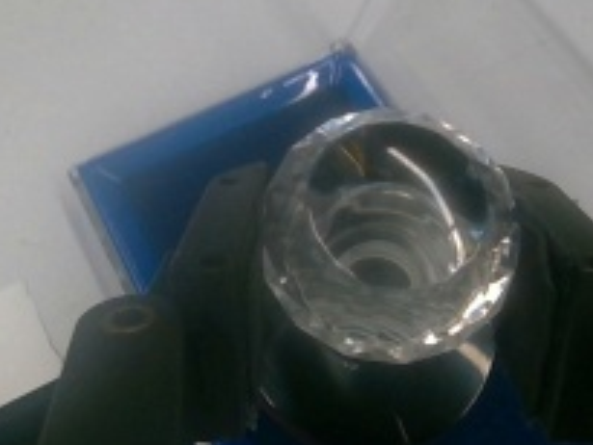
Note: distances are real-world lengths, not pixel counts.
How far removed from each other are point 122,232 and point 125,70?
0.209ft

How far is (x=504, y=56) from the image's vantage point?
0.203m

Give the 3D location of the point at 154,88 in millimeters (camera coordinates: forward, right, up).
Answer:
(195, -44, 42)

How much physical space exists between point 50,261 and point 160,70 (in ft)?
0.222

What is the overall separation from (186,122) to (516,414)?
111mm

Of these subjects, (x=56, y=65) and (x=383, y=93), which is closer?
(x=383, y=93)

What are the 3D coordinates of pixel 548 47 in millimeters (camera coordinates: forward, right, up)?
(204, 84, 59)

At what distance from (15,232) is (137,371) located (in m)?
0.127

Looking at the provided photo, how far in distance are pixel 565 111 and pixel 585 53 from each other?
26 mm

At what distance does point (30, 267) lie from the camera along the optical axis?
0.561 ft

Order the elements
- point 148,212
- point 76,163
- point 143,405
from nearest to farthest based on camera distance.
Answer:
point 143,405 < point 148,212 < point 76,163

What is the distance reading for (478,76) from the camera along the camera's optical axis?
7.84 inches

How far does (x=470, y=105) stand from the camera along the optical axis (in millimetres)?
194

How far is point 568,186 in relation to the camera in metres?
0.183

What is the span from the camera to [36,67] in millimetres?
197

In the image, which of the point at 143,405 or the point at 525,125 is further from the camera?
the point at 525,125

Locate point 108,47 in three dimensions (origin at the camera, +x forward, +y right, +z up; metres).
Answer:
(0.201, -0.060, 0.056)

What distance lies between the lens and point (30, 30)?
20.3 cm

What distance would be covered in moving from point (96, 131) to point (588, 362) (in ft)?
0.504

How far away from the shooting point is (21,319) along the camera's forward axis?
0.541ft

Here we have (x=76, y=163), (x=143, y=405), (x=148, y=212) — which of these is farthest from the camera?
(x=76, y=163)

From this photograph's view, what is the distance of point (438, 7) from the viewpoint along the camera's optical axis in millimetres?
211

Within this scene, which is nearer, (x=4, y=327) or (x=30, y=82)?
(x=4, y=327)
